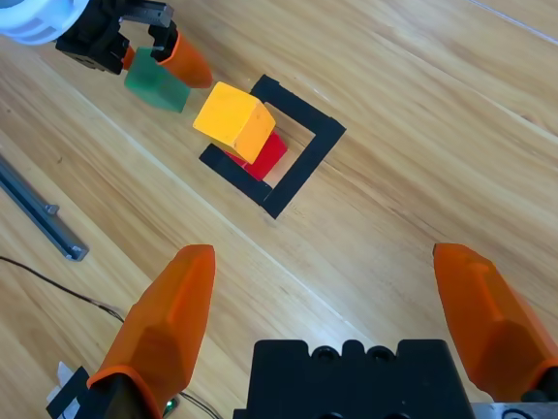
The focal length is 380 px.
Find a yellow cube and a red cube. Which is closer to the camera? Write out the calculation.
Yellow cube: at (232, 121), depth ≈ 27.3 cm
Red cube: at (263, 155), depth ≈ 32.2 cm
Comparison: 27.3 < 32.2
Closer to the camera: yellow cube
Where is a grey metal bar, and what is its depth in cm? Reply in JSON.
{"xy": [39, 213], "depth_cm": 38.5}
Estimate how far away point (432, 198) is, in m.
0.312
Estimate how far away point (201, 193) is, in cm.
36.2
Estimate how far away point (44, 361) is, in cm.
37.5
